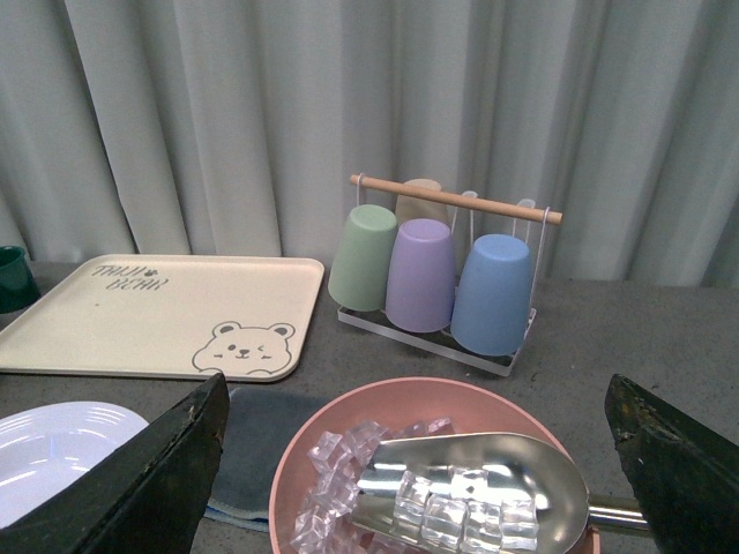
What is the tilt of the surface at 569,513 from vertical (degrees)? 31
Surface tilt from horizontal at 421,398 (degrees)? 71
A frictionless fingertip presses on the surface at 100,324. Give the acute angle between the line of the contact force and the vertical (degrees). 2
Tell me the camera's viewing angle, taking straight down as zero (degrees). 60
